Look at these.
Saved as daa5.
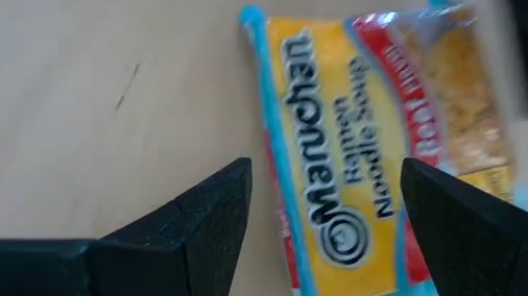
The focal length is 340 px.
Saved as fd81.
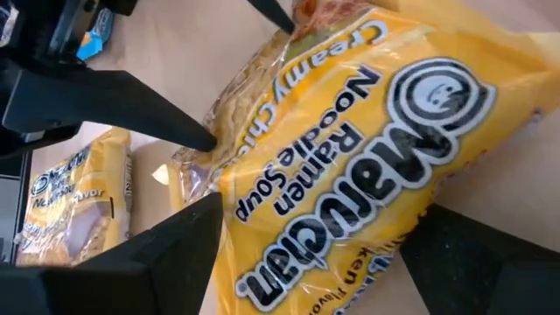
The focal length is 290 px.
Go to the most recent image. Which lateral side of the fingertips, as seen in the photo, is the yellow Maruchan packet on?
right
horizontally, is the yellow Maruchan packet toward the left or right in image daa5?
right
